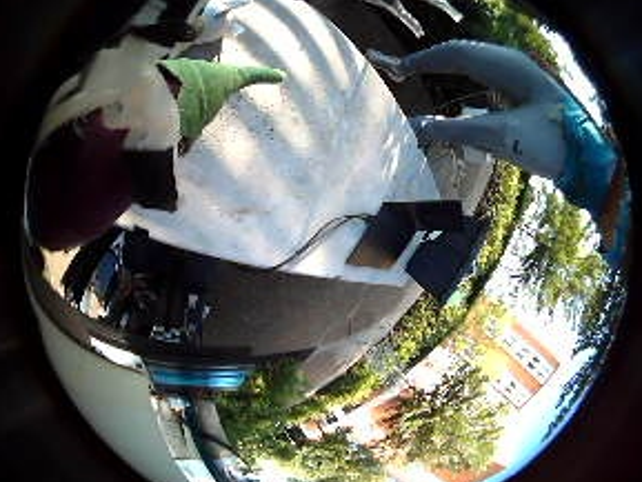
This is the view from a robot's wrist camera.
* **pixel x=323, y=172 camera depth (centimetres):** 36
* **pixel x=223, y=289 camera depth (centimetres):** 96
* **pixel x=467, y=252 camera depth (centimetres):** 61
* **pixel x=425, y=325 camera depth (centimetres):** 349
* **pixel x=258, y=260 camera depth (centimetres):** 41
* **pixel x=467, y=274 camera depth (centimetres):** 71
